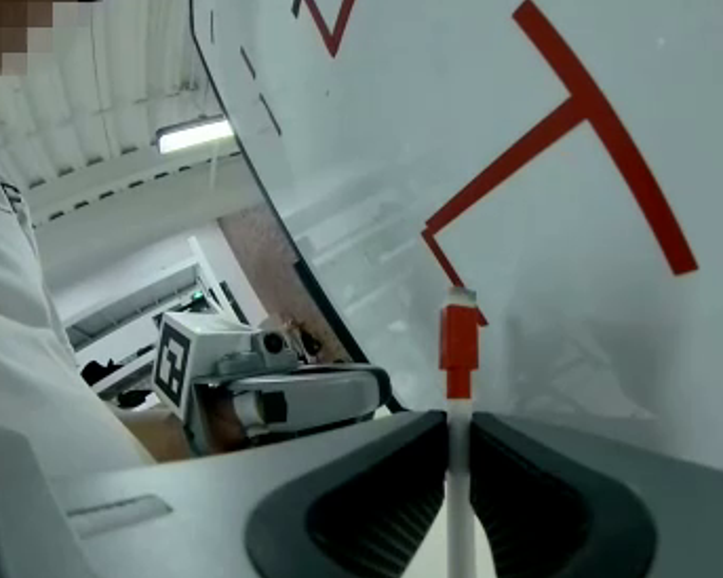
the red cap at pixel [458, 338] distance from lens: 4.8 inches.
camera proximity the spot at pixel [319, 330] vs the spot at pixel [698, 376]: The spot at pixel [698, 376].
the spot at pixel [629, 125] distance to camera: 2.8 inches.
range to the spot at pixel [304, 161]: 13.2 inches.
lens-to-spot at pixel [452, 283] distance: 8.6 inches.
